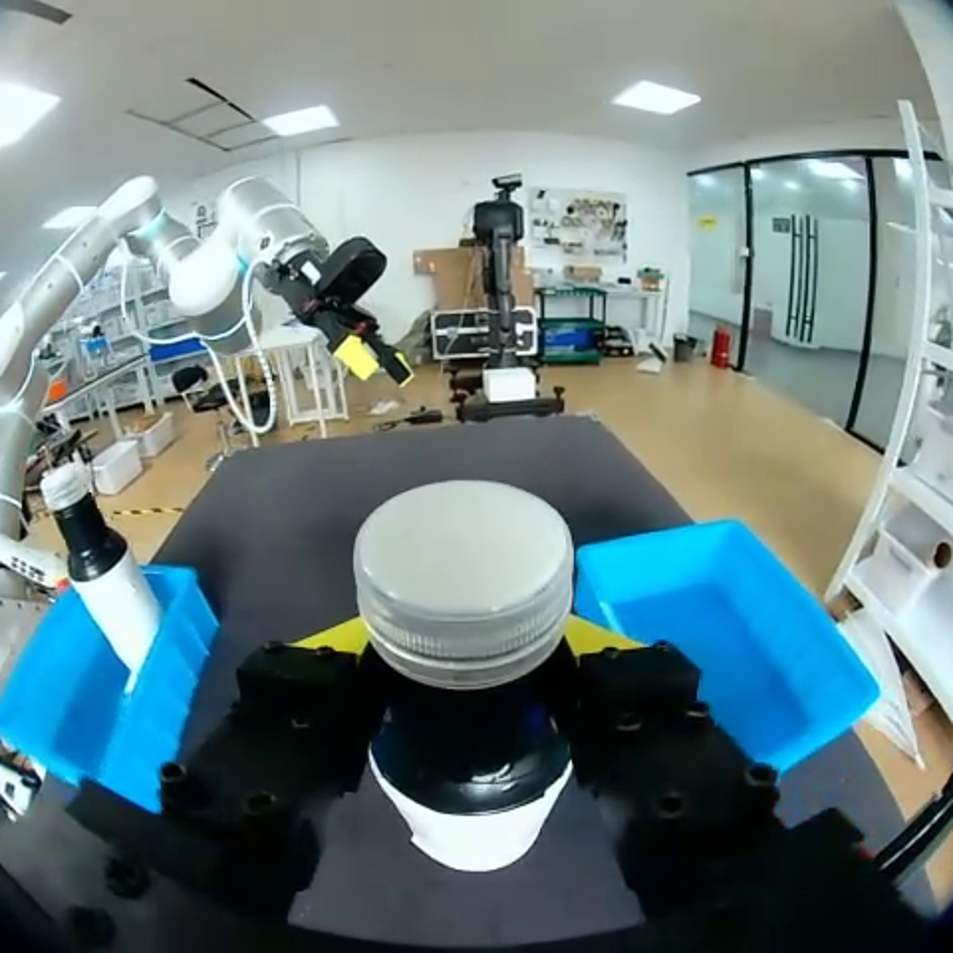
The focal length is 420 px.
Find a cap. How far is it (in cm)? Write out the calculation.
Location: (463, 560)
Opposite edges: (358, 584), (570, 584)
Size in pixels = 570 - 358 = 212 px
Real size ~ 4.3 cm
Distance from the camera = focal length * real size / size in pixels = 420 * 4.3 / 212 = 8.5 cm
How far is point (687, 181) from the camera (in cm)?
381.5
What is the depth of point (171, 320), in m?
3.227
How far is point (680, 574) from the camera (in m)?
0.353
